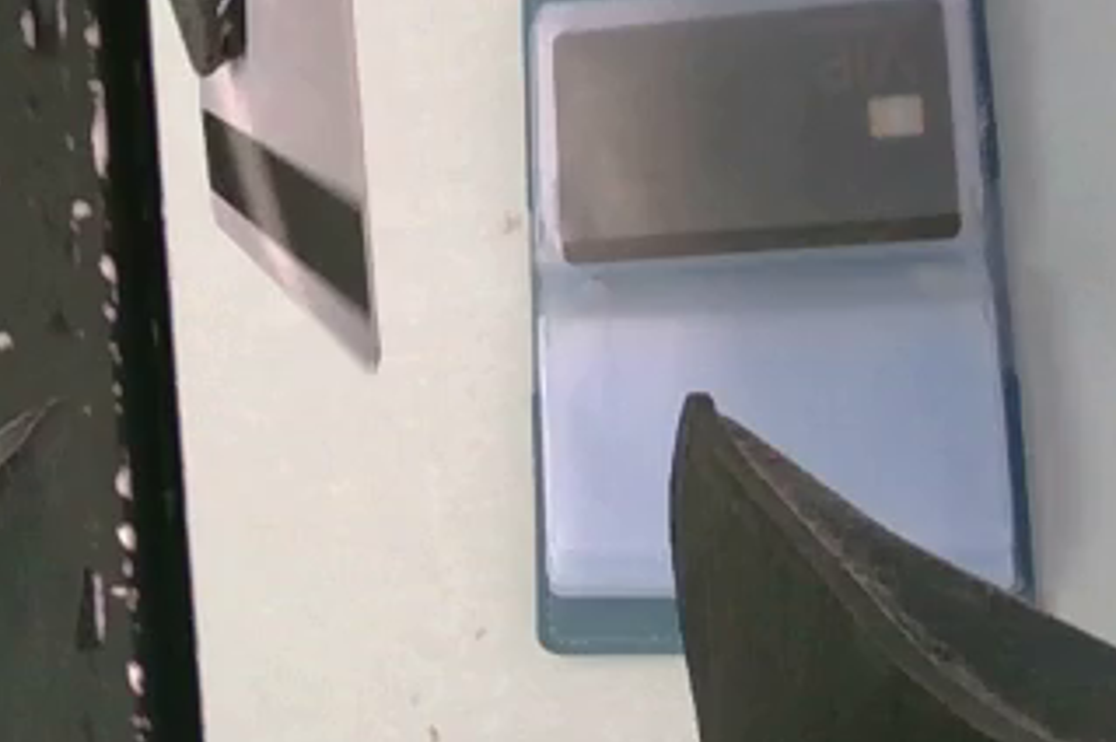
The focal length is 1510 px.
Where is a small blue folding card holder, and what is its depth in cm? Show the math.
Location: (753, 75)
Opposite edges: (529, 225), (994, 213)
Span in pixels = sqrt((994 - 529)^2 + (225 - 213)^2) = 465 px
Physical span ≈ 10.0 cm
Depth = focal length * physical span / span in pixels = 1510 * 10.0 / 465 = 32.5 cm
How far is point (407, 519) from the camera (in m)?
0.351
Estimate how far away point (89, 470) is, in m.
0.373
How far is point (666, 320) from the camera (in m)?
0.332
